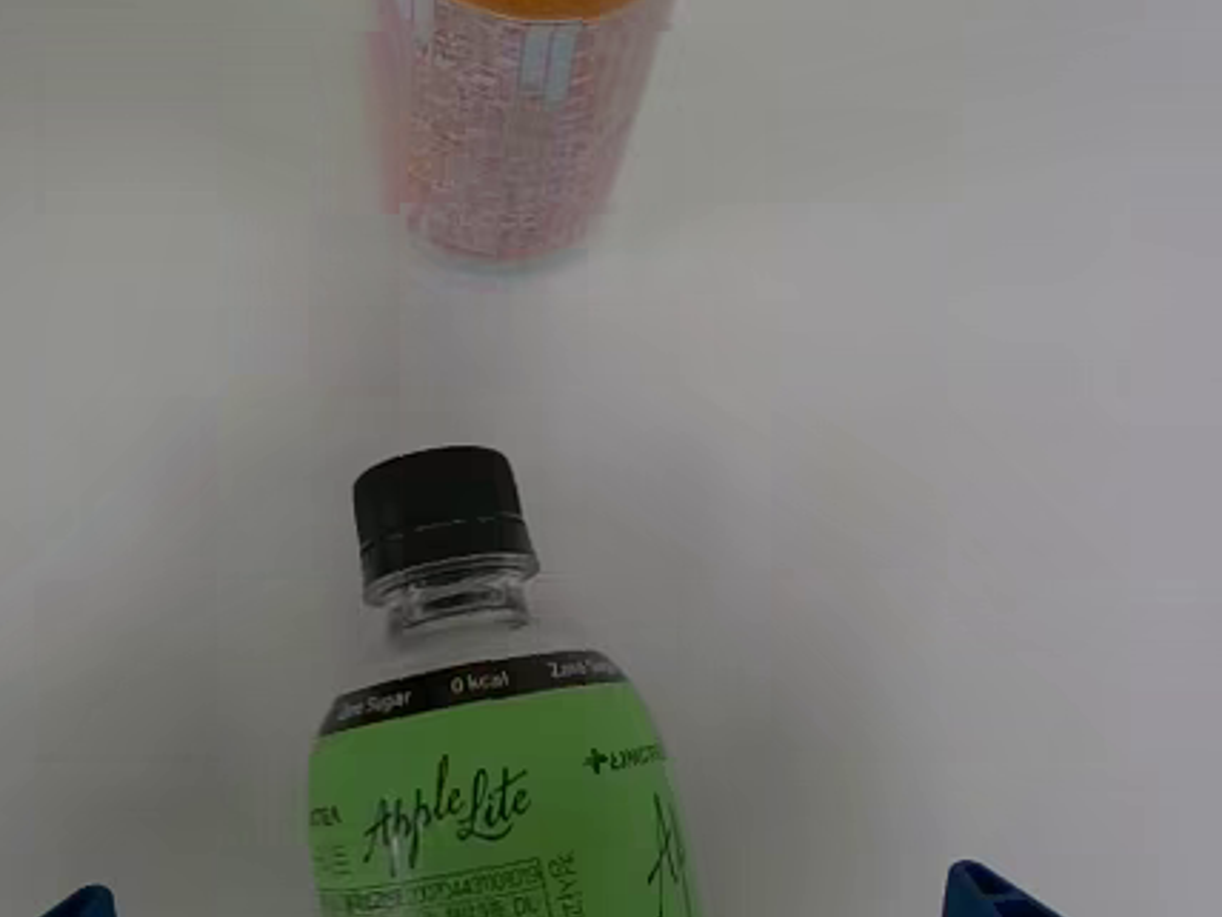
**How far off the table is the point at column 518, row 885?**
It's 6.5 cm up.

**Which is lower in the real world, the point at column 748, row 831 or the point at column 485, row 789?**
The point at column 748, row 831 is lower.

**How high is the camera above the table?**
It's 23.6 cm up.

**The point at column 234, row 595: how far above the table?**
It's 0.0 cm up.

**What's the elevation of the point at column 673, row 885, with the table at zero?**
Its height is 5.2 cm.

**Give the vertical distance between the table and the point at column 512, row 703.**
It's 6.2 cm up.

